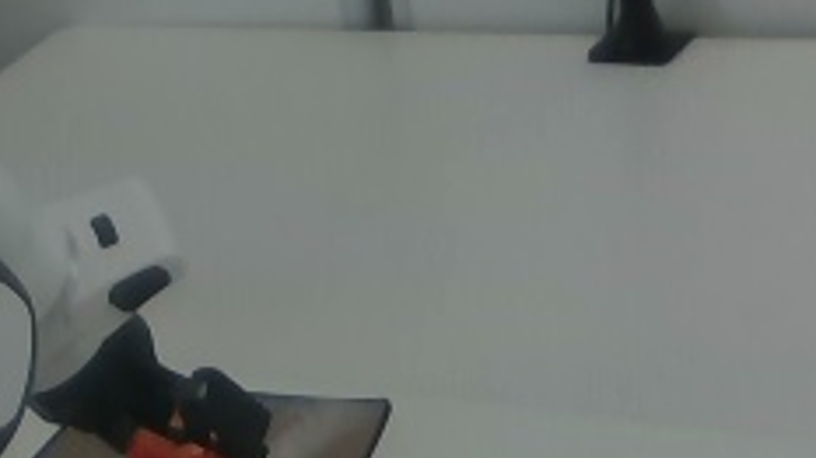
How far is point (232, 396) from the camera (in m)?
1.150
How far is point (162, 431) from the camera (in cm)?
117.2
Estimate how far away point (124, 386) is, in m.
1.128
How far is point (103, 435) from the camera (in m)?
1.250
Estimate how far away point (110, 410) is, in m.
1.134
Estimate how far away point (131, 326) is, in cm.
112.6
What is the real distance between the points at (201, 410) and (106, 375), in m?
0.056
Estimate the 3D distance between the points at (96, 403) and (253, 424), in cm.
9.6
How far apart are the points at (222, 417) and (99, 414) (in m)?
0.066
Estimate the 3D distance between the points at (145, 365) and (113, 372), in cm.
2.5
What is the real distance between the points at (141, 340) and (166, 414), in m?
0.050
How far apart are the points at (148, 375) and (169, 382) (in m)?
0.017
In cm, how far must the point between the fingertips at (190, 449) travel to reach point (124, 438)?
4.3
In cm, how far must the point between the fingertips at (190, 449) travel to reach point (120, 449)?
4.4
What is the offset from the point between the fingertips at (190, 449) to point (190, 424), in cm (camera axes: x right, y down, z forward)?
0.0, -1.2, -7.6
